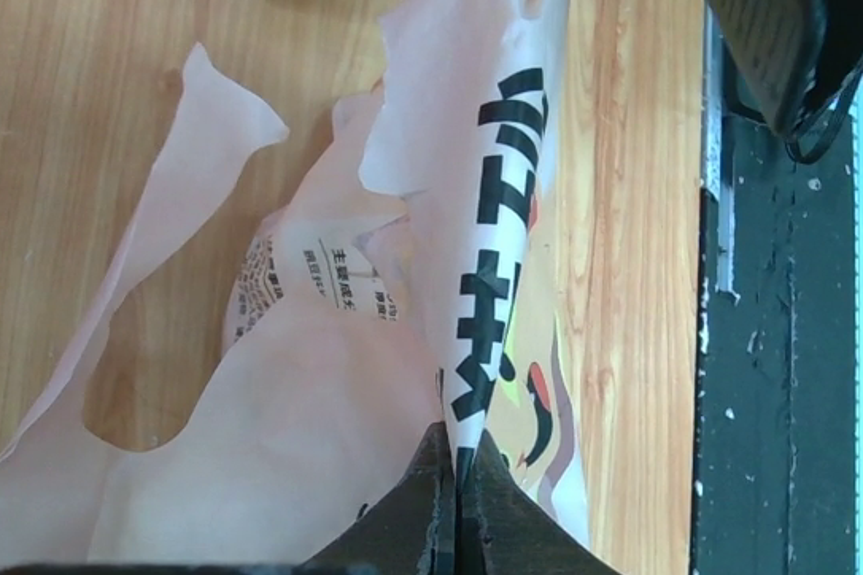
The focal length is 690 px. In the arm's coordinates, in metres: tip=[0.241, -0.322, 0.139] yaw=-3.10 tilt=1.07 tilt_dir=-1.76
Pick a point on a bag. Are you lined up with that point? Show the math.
Bag: pixel (390, 328)
Where the gripper would land if lowered straight down: (329, 443)
Error right in the picture: about -0.008 m, after correcting for the viewing angle (in raw pixels, the point is right of the landing spot)
Error up in the picture: about 0.028 m
Picture right, in the arm's axes = (cos(yaw), sin(yaw)) = (cos(-3.10), sin(-3.10)) = (-0.999, -0.042)
Picture up, in the arm's axes = (-sin(yaw), cos(yaw)) = (0.042, -0.999)
Move = error right * picture right + error up * picture up = -0.008 * (-0.999, -0.042) + 0.028 * (0.042, -0.999) = (0.009, -0.028) m
Goal = tip + move = (0.241, -0.322) + (0.009, -0.028) = (0.250, -0.350) m
Length of the move = sqrt(0.009^2 + (-0.028)^2) = 0.029 m
Lined up (within 0.02 m)? 0.029 >= 0.02, so no
